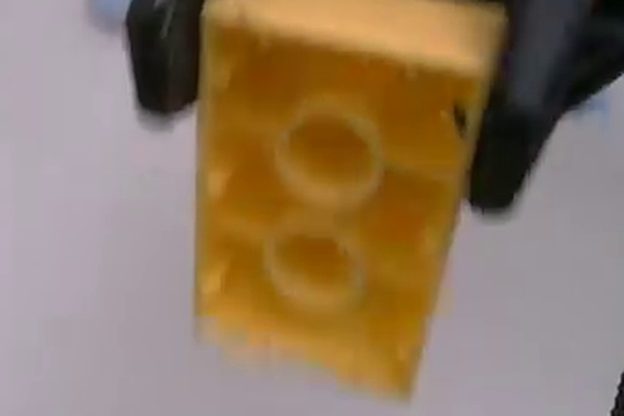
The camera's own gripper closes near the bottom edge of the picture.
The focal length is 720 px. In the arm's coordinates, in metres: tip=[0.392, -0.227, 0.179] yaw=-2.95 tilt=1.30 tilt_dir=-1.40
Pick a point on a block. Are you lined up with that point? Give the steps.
Block: at (328, 183)
Spot straight below the gripper: (267, 407)
Error right in the picture: about 0.003 m
Error up in the picture: about 0.005 m
Picture right, in the arm's axes = (cos(yaw), sin(yaw)) = (cos(-2.95), sin(-2.95)) = (-0.982, -0.190)
Picture up, in the arm's axes = (-sin(yaw), cos(yaw)) = (0.190, -0.982)
Move = error right * picture right + error up * picture up = 0.003 * (-0.982, -0.190) + 0.005 * (0.190, -0.982) = (-0.002, -0.005) m
New position = tip + move = (0.392, -0.227) + (-0.002, -0.005) = (0.390, -0.232) m
Length of the move = sqrt((-0.002)^2 + (-0.005)^2) = 0.005 m
Lined up (within 0.02 m)? 0.005 < 0.02, so yes
